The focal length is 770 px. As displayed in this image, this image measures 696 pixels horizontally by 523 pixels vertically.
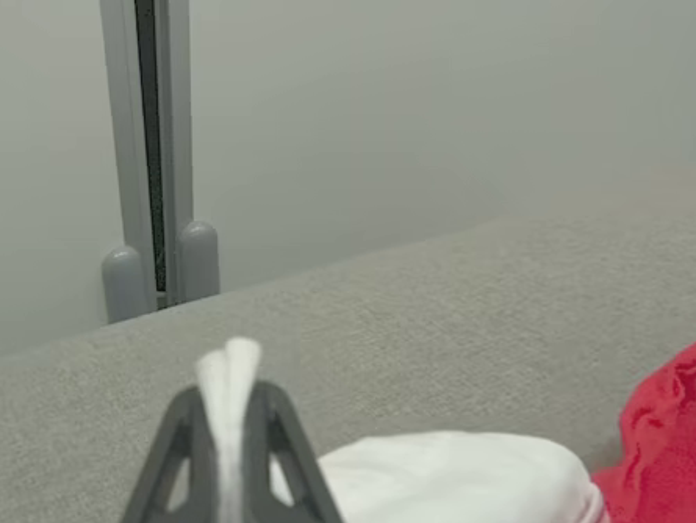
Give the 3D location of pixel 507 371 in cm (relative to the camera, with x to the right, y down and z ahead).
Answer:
(7.3, 5.1, 35.6)

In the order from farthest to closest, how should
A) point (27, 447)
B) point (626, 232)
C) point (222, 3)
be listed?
point (222, 3)
point (626, 232)
point (27, 447)

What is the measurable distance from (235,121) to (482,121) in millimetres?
302

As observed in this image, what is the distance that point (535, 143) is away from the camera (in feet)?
3.163

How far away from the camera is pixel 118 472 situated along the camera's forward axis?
0.281 m

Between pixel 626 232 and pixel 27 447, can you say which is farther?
pixel 626 232

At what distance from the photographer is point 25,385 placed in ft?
1.110

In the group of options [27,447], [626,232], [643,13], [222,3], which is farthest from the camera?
[643,13]

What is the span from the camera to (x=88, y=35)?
0.621 metres

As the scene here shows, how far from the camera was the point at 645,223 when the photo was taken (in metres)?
0.529

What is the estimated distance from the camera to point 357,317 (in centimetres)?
40.2

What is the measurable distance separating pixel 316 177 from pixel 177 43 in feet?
0.661

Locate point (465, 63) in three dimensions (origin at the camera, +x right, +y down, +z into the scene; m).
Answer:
(0.119, -0.200, 0.857)

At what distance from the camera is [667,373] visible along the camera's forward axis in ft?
1.065

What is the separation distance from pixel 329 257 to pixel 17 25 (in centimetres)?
40.0

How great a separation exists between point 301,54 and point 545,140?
357 millimetres

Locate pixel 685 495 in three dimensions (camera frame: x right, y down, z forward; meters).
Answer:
(0.124, 0.085, 0.280)

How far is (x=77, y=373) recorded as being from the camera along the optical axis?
1.139 ft

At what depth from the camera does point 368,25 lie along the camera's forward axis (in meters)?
0.776

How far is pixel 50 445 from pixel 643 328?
29.2 cm

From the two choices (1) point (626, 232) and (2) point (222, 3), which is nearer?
(1) point (626, 232)

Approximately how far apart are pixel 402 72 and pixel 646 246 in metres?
0.391
